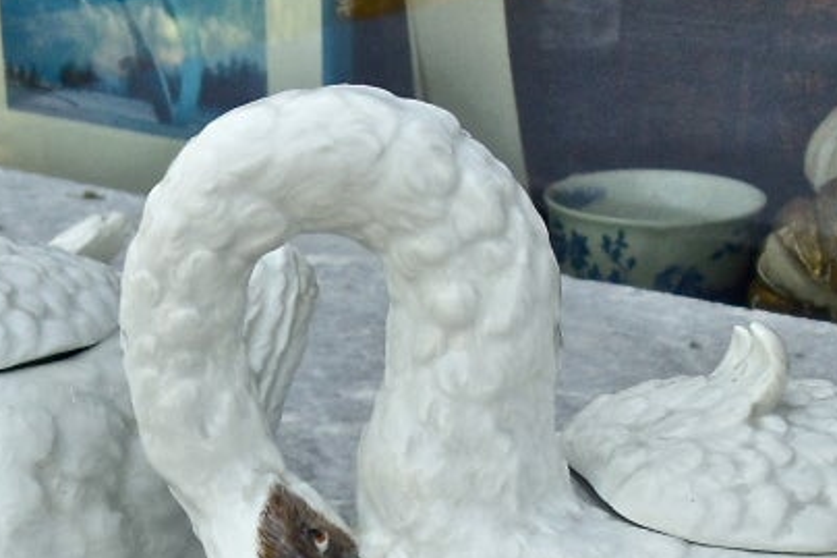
The blue and white bowl closer than 400 centimeters to the lens? Answer yes or no. yes
distance from the surface at (x=456, y=258) to the blue and white bowl at (x=657, y=229) (centimeters)? Round it. My estimate is 84 centimeters.
Depth to the surface at (x=456, y=258), please. (in centimeters) Round it. It's about 86 centimeters away.
